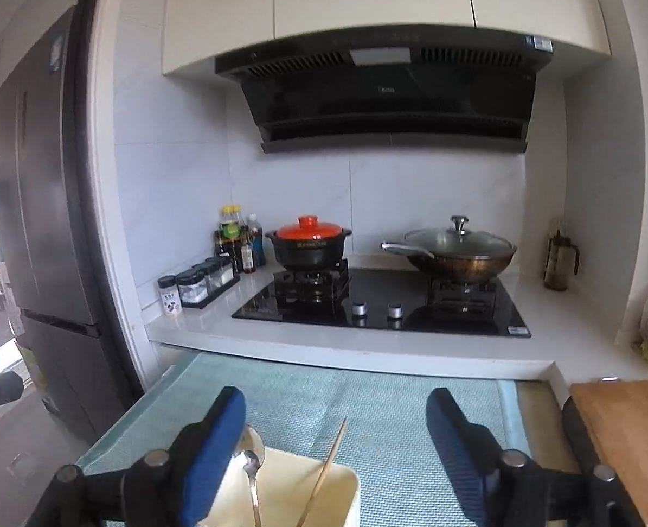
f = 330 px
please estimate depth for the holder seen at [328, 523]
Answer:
About 30.8 cm
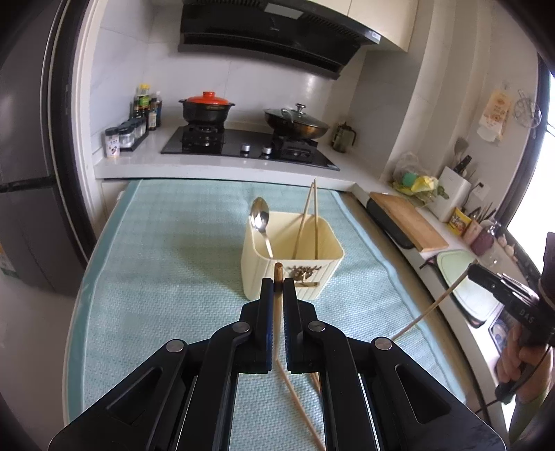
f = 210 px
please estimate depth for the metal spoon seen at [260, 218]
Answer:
About 38.8 cm
